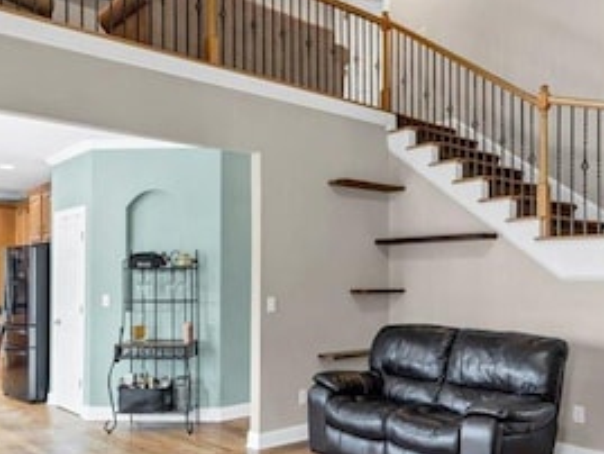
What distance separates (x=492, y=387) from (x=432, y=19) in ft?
15.6

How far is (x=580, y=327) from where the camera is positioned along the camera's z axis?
473 centimetres

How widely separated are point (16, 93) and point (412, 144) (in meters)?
3.49

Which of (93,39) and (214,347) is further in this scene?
(214,347)

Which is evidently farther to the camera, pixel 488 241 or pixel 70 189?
pixel 70 189

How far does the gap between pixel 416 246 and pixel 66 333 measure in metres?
3.76

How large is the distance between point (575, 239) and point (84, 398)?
4.75m

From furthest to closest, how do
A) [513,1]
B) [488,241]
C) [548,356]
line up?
1. [513,1]
2. [488,241]
3. [548,356]

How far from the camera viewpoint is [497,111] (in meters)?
6.76

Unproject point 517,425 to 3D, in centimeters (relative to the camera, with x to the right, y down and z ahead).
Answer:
(133, 123, 386)

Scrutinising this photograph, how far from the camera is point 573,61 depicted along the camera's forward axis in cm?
617

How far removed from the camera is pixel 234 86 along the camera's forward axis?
199 inches

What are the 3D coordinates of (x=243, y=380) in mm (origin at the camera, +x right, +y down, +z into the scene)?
(-583, 1566, 6378)

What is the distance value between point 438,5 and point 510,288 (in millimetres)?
3854

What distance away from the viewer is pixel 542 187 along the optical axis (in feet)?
16.0

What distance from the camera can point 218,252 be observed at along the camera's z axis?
6.18 meters

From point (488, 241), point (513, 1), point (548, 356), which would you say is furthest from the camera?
point (513, 1)

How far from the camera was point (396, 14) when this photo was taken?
803 cm

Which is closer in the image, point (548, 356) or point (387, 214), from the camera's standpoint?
point (548, 356)

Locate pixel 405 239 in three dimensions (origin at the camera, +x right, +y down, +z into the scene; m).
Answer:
(0.96, 0.13, 5.88)

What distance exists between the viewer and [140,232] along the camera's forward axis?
6474mm

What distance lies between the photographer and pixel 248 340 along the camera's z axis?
640 centimetres

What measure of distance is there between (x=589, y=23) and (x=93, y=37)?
14.7ft
